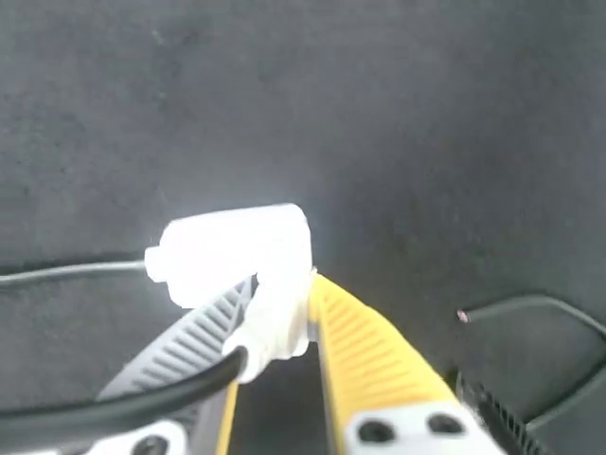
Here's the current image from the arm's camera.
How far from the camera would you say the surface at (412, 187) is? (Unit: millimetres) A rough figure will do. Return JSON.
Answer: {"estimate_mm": 167}
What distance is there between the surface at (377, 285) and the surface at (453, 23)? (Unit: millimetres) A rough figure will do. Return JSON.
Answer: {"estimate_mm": 102}
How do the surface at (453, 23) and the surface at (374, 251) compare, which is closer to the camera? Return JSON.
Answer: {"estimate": "surface at (453, 23)"}
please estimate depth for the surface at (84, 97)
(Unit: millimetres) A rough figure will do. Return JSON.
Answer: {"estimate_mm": 139}
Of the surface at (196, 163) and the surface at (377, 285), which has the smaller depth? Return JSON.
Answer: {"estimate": "surface at (196, 163)"}
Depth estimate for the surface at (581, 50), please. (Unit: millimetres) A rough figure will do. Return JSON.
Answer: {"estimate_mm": 158}
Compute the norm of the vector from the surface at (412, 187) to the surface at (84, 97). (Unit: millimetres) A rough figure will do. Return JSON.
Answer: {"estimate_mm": 119}
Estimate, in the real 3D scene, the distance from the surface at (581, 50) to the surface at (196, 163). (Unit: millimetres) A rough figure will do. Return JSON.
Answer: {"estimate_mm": 147}
